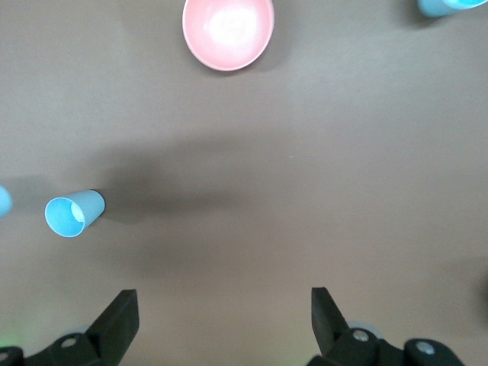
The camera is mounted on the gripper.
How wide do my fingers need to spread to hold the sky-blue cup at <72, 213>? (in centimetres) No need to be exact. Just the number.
7
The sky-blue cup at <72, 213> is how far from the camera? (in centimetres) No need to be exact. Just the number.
56
